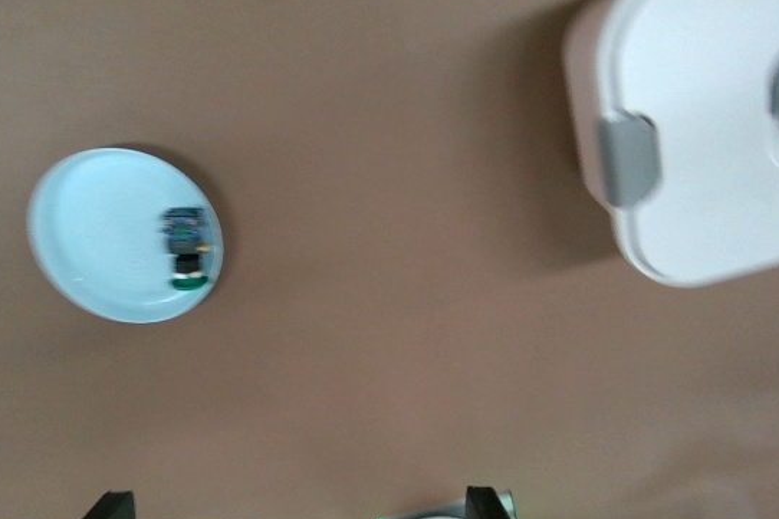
**Question:** Is the light blue plate small enough across to fit a 10 cm opening? Write 1 for yes and 0 for no.
**Answer:** 0

**Question:** What's the distance to the light blue plate from the camera position, in centimetres?
**Answer:** 55.5 cm

